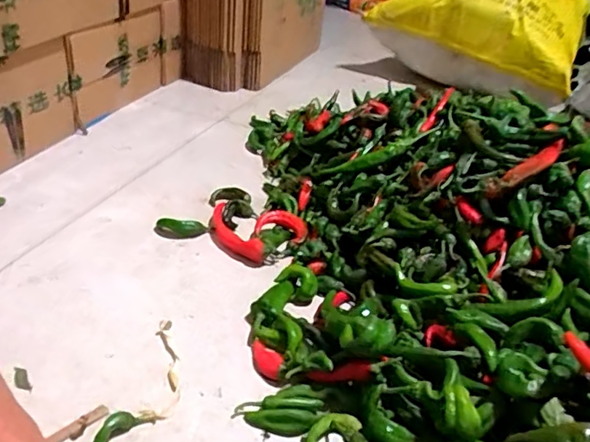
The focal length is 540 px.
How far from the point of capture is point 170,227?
0.755 meters

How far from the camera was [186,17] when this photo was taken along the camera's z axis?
1295 millimetres

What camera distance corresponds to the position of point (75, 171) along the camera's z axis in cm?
89.8

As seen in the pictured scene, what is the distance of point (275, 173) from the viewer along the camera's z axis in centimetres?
93.7

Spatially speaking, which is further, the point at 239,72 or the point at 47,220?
the point at 239,72

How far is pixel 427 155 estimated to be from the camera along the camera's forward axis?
72.6cm

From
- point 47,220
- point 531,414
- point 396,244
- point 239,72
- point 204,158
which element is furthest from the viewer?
point 239,72

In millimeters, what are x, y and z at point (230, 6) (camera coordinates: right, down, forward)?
(-145, -480, 1211)

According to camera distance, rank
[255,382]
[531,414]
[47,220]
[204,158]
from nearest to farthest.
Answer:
[531,414], [255,382], [47,220], [204,158]

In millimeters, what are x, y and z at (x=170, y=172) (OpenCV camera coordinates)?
(-207, -81, 904)

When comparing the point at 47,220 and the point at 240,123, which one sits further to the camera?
the point at 240,123

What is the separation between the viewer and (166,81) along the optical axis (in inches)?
50.76

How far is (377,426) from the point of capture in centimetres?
46.7

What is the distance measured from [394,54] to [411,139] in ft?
2.635

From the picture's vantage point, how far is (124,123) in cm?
107.6

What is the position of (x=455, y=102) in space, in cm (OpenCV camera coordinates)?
(22.6, -16.6, 76.3)

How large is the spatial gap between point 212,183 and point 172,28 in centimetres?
54.2

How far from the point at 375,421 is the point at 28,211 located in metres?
0.573

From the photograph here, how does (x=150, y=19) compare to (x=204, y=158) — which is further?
(x=150, y=19)

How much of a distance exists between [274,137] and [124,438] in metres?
0.653

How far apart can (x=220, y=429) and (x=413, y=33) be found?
1.111 meters

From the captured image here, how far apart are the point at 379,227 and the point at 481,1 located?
2.580 ft

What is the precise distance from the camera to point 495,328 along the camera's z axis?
1.717ft
